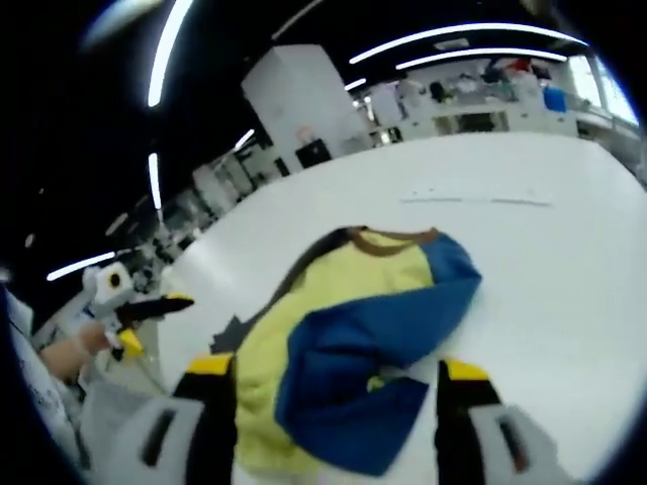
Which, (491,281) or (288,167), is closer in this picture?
(491,281)

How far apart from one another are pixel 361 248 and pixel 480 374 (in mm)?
253

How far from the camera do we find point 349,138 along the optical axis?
252.5 centimetres

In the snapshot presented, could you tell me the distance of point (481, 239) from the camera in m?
0.224

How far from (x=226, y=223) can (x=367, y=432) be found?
1.272 metres

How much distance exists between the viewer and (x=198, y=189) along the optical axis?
4531mm

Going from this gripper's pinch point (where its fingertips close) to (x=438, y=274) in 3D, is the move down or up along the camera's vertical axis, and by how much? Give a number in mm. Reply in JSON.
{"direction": "up", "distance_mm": 41}

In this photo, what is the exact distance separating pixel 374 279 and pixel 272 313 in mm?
126

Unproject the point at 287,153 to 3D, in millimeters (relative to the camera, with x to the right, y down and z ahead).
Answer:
(-699, -1633, 2851)

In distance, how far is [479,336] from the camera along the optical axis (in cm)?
14.3

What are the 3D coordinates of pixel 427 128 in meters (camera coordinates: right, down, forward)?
(0.953, -1.354, 1.704)

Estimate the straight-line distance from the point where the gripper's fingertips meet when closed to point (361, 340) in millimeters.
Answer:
24

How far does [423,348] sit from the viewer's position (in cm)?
13.6

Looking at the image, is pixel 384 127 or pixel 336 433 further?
pixel 384 127

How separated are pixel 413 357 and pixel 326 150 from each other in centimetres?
281.7

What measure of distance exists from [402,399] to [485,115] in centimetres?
329.8

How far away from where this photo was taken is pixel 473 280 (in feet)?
0.547

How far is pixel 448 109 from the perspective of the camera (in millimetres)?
1603

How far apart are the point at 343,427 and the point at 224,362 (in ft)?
0.311

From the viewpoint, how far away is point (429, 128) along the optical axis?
169.4 centimetres

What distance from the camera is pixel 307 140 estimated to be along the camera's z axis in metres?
2.464

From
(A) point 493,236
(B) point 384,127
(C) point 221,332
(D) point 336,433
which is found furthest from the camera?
(B) point 384,127

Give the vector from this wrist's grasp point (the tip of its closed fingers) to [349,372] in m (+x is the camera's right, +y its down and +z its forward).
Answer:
(0.000, 0.026, 0.011)

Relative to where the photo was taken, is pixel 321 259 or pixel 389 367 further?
pixel 321 259

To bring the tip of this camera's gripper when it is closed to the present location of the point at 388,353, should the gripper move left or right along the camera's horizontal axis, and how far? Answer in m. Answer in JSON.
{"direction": "right", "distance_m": 0.028}

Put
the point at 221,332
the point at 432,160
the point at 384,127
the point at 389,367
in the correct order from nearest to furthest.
the point at 389,367, the point at 221,332, the point at 432,160, the point at 384,127

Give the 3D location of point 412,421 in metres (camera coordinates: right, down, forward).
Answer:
(0.058, 0.118, 0.114)
